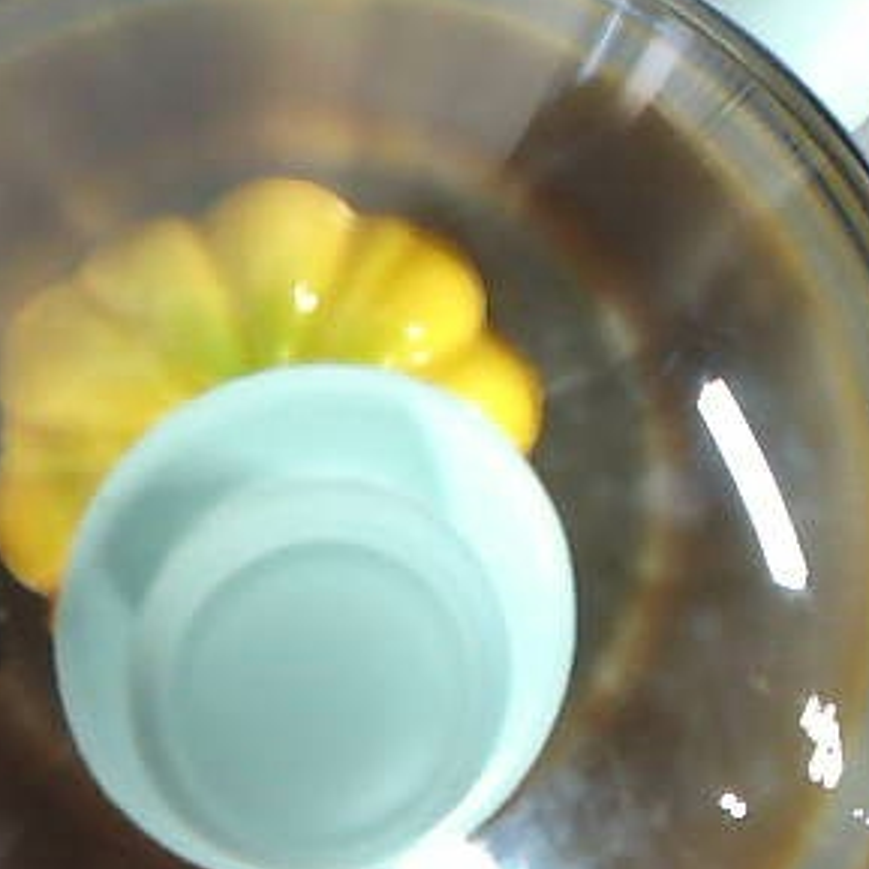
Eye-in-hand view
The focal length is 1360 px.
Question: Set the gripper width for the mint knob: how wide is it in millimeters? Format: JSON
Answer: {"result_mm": 45}

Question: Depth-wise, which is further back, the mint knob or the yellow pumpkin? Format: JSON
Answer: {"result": "yellow pumpkin"}

